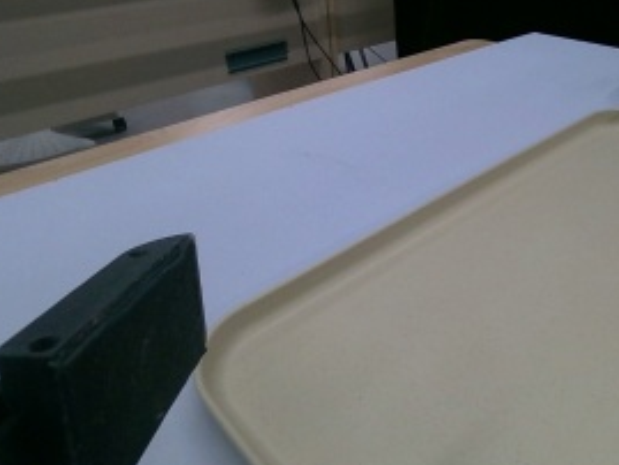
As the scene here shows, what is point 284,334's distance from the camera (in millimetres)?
224

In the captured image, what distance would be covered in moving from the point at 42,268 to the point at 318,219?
0.498ft

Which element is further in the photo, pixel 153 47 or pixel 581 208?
pixel 153 47

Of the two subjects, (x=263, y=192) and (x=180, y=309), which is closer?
(x=180, y=309)

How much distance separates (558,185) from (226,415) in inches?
9.36

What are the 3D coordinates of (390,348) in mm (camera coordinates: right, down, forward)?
(34, 49, 208)

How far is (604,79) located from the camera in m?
0.459

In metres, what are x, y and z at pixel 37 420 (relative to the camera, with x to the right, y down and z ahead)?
(-0.031, 0.022, 0.063)

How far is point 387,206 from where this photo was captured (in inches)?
12.05

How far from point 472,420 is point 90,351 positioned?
5.83 inches

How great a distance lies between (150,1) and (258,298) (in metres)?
1.276

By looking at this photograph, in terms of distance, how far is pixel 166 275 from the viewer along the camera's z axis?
0.276ft

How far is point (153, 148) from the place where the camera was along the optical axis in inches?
17.82

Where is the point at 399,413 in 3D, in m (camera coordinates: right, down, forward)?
(0.033, 0.067, 0.182)

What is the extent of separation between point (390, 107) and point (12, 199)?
0.298 m

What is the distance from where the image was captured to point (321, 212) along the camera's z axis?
308 millimetres

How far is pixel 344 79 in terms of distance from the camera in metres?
0.559

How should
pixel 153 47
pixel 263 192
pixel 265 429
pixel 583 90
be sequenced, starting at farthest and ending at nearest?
pixel 153 47 → pixel 583 90 → pixel 263 192 → pixel 265 429

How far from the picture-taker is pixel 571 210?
0.902 ft

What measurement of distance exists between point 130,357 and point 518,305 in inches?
7.43

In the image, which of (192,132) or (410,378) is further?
(192,132)

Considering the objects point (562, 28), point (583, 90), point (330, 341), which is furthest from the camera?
point (562, 28)

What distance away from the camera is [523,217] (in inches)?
10.83
